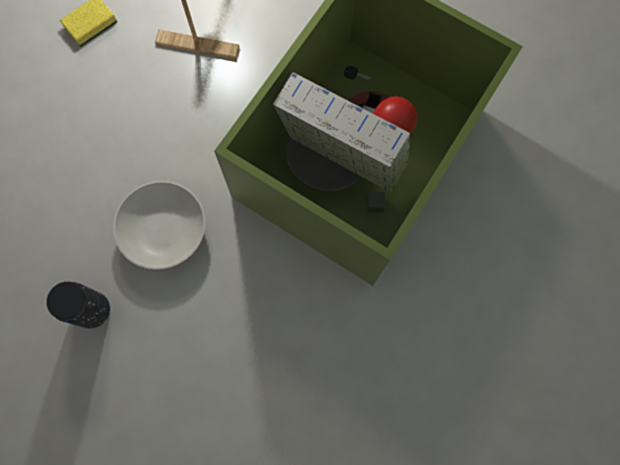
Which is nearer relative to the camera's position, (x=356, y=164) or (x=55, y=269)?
(x=356, y=164)

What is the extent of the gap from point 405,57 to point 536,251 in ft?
1.39

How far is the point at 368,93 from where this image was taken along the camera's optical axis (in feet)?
3.68

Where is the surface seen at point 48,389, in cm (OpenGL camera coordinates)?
(-43.5, -26.3, -100.8)

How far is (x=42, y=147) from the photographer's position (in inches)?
43.93

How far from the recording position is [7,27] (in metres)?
1.18

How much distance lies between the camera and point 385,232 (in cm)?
107.9

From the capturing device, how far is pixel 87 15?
3.793ft

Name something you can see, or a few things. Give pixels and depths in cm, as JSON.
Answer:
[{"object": "bowl", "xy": [159, 225], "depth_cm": 107.7}, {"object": "sponge", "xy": [88, 21], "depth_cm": 115.3}]

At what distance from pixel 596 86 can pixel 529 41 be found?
0.507 ft

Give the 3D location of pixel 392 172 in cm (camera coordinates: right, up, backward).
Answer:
(12.7, 9.1, -92.8)

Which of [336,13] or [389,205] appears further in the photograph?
[389,205]

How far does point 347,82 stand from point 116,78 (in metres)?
0.44

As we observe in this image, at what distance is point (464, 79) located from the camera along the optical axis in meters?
1.07

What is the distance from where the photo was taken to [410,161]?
3.653 feet

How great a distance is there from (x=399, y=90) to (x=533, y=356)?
0.54 meters

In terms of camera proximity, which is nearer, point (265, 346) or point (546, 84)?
point (265, 346)

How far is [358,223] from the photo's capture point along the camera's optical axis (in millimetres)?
1083
